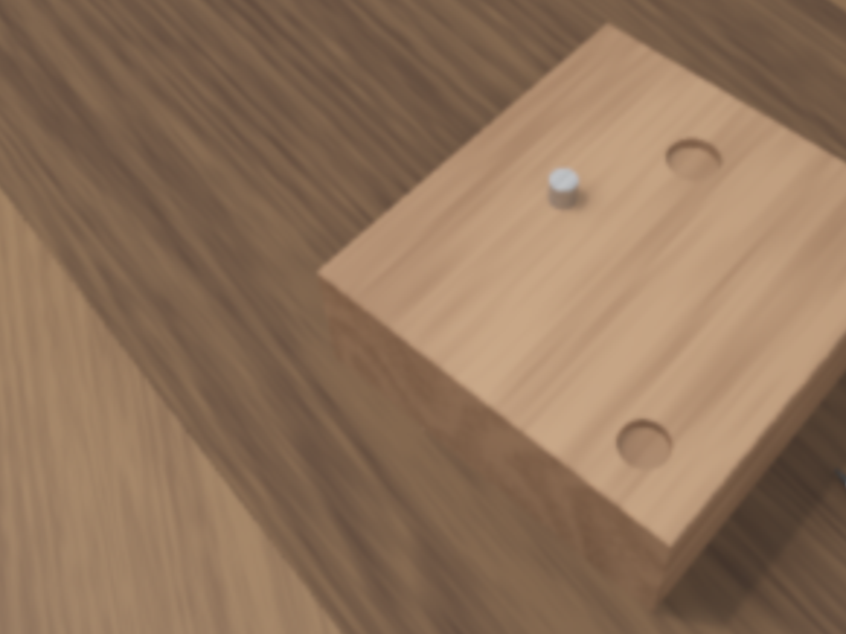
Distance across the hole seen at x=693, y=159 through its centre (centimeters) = 1.3
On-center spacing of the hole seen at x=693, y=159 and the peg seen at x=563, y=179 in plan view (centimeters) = 3.4
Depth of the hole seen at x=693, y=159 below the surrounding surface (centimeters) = 0.3
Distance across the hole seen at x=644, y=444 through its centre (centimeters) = 1.1
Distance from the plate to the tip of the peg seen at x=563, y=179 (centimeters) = 0.7
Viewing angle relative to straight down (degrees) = 33
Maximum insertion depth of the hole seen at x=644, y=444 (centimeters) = 0.3
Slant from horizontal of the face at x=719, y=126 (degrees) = 1
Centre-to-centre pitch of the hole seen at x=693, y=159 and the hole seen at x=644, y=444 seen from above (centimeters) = 7.6
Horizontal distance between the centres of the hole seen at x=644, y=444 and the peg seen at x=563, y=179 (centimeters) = 6.4
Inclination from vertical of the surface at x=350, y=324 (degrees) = 0
